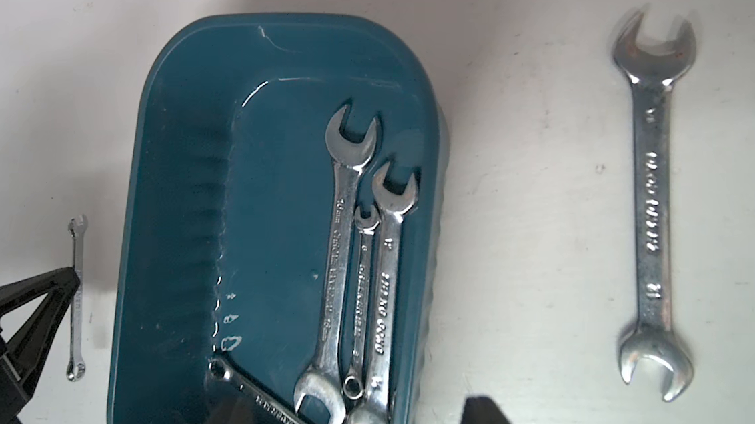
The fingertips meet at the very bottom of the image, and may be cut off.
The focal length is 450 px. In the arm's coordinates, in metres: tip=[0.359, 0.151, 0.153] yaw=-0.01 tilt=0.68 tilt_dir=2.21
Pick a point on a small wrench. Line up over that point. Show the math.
Small wrench: pixel (370, 419)
Where the gripper would land: (477, 293)
Gap right in the picture ≈ -0.056 m
Gap up in the picture ≈ -0.067 m
Picture right, in the arm's axes = (cos(yaw), sin(yaw)) = (cos(-0.01), sin(-0.01)) = (1.000, -0.010)
Picture up, in the arm's axes = (-sin(yaw), cos(yaw)) = (0.010, 1.000)
Move = gap right × picture right + gap up × picture up = -0.056 × (1.000, -0.010) + (-0.067) × (0.010, 1.000) = (-0.057, -0.066) m
Target = tip + move = (0.359, 0.151) + (-0.057, -0.066) = (0.302, 0.085) m
Length of the move = √((-0.057)² + (-0.066)²) = 0.087 m
Lined up to begin with (within 0.02 m)? 0.087 ≥ 0.02, so no
